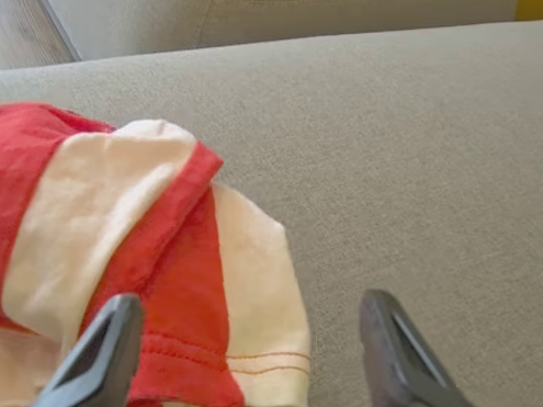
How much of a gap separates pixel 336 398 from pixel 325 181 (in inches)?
5.76

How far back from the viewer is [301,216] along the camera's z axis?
0.326m

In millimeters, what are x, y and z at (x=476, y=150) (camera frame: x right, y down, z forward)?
(156, -40, 421)

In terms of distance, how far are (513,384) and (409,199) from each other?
0.129 meters

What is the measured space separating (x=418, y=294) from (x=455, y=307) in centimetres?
2.2

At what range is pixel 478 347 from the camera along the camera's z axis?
29.7 cm

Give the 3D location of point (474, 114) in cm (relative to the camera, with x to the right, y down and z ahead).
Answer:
(16.7, -7.3, 45.7)

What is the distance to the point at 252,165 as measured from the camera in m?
0.347

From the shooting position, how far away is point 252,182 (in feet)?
1.098

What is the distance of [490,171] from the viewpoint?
0.407 metres

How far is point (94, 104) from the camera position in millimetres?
349

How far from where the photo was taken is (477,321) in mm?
308

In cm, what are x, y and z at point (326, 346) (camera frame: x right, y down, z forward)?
(2.7, 7.1, 26.9)

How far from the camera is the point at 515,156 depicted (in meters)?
0.430

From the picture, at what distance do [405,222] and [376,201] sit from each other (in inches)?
0.88

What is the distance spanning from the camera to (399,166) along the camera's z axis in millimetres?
384
